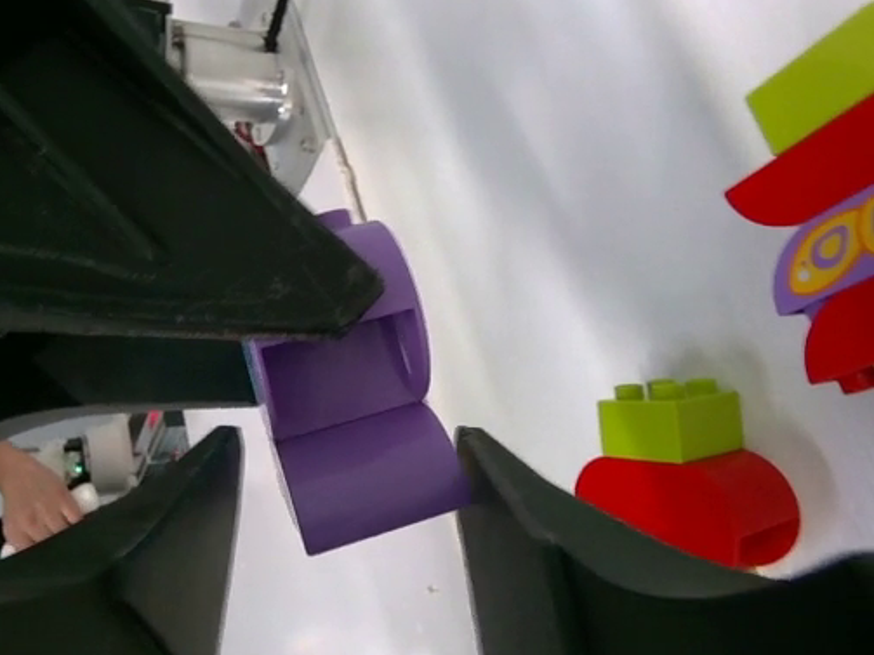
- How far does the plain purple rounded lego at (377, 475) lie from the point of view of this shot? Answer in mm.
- 125 mm
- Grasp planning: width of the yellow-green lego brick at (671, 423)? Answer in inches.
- 1.0 in
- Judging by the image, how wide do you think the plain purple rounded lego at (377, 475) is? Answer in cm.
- 2.1 cm
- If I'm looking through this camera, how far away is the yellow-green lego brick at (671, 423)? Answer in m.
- 0.210 m
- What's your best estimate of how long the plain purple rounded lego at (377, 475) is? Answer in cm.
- 3.2 cm
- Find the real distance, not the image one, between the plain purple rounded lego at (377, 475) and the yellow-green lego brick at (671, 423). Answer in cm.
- 12.6 cm
